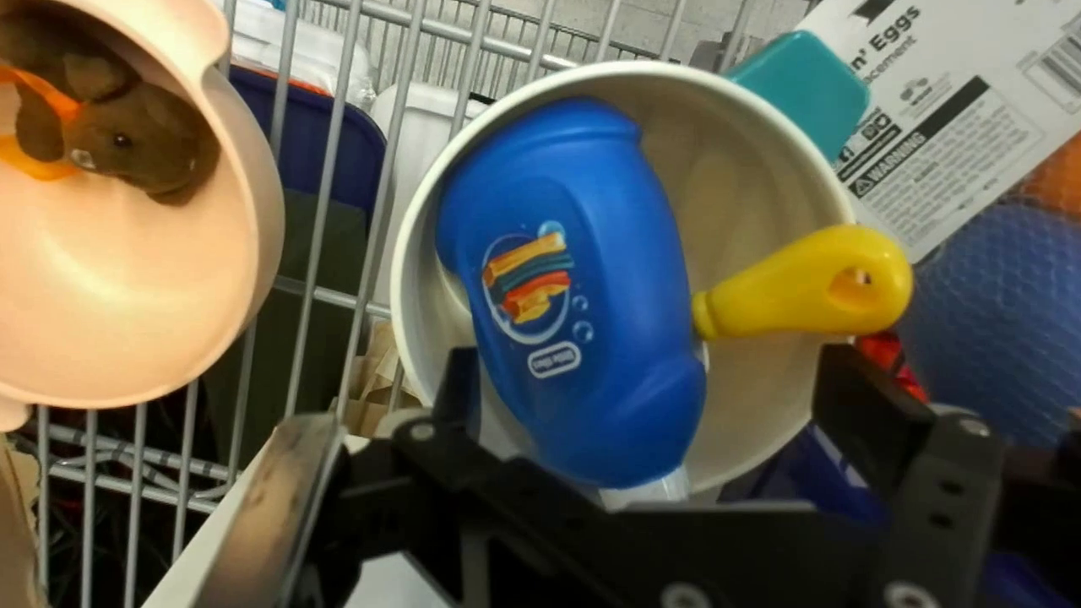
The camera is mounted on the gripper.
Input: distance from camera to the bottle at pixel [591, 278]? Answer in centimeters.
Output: Close to 15.7 cm.
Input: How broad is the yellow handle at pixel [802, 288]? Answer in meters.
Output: I'd say 0.024 m.
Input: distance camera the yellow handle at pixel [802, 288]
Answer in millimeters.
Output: The depth is 153 mm.
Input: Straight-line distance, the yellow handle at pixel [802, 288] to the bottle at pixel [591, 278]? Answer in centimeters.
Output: Best guess: 5.2 cm.
